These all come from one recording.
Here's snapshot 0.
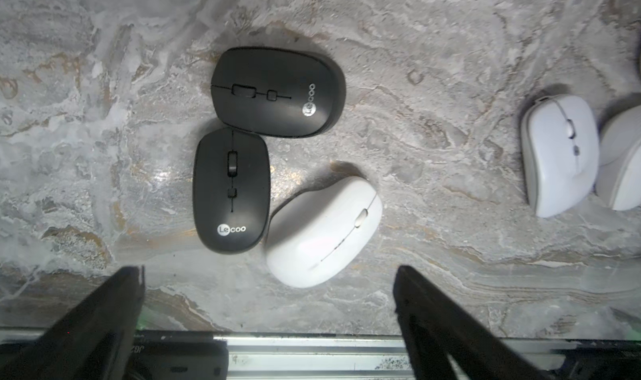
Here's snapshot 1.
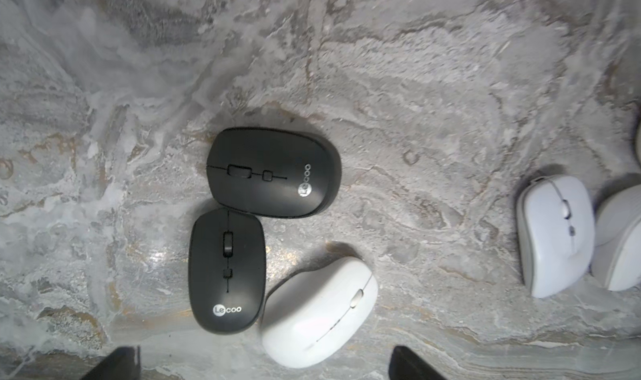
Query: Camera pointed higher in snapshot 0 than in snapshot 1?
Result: no
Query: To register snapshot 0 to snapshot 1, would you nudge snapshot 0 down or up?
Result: down
